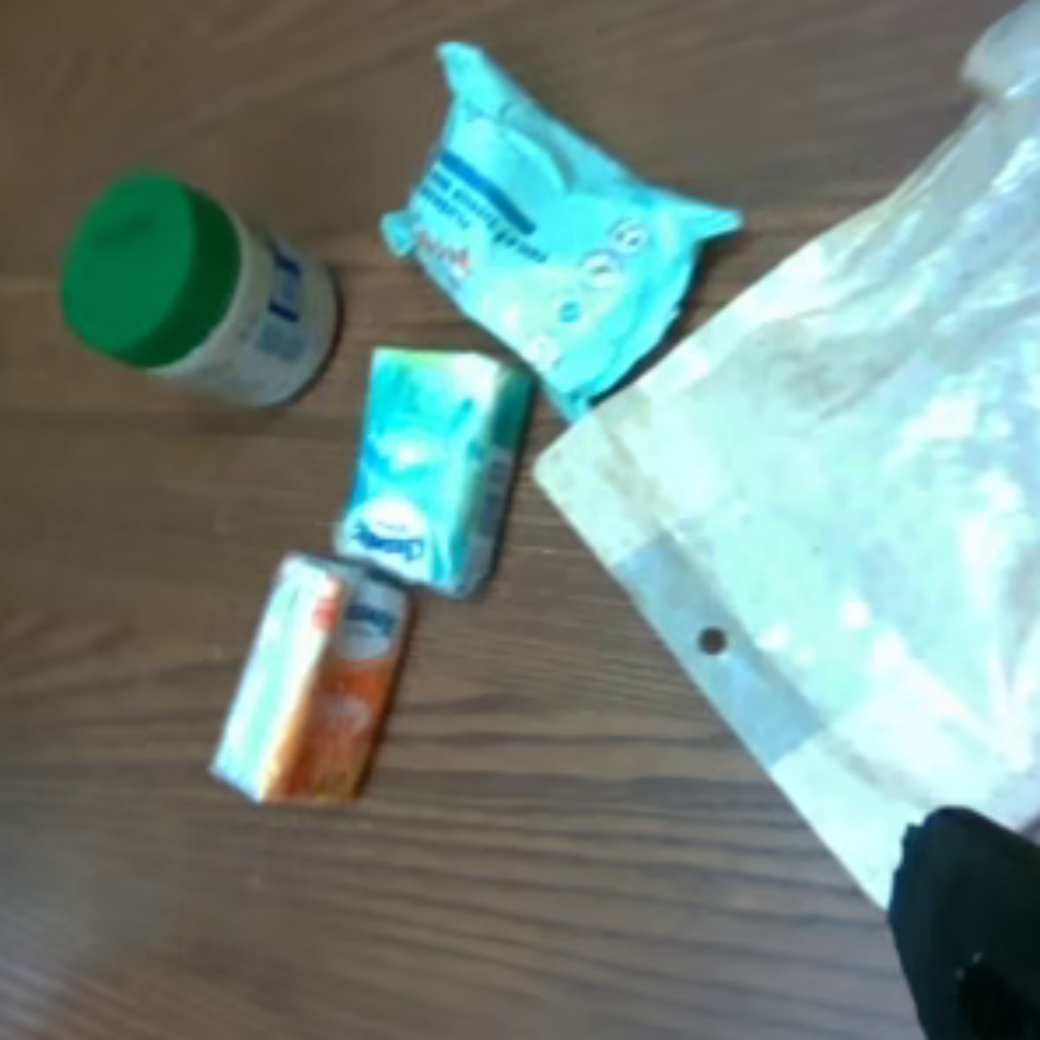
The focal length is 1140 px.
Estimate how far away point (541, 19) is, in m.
0.416
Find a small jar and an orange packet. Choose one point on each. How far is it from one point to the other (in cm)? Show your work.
Small jar: pixel (197, 295), depth ≈ 37.6 cm
Orange packet: pixel (313, 695), depth ≈ 35.5 cm
Gap in the image plane ≈ 13.3 cm
Depth gap = 37.6 - 35.5 = 2.1 cm
Straight-line distance = √(gap in the image plane² + depth gap²) = √(13.3² + 2.1²) = 13.5 cm
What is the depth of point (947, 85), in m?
0.327
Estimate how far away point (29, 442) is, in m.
0.533
